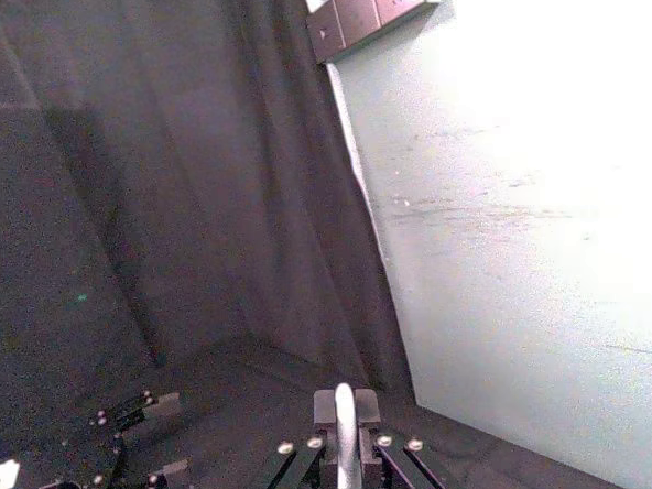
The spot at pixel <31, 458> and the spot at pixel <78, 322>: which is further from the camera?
the spot at pixel <78, 322>
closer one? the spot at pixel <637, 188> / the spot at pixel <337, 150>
the spot at pixel <637, 188>
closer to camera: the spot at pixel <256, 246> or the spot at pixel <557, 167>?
the spot at pixel <557, 167>
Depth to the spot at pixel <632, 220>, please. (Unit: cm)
~55.4 cm
